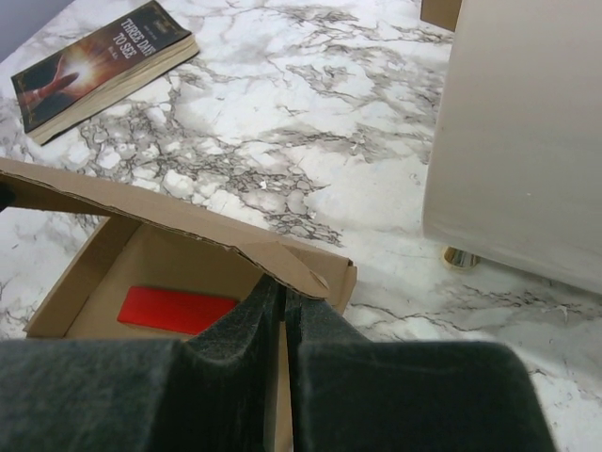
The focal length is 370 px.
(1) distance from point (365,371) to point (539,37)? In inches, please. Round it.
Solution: 4
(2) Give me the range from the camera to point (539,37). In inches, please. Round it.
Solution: 4
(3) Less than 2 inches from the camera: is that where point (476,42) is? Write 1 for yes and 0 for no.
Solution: 0
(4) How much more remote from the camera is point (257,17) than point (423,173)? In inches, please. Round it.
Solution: 6
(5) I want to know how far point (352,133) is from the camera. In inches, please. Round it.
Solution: 13
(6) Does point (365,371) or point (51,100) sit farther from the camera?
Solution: point (51,100)
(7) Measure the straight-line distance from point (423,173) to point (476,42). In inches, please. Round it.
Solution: 8
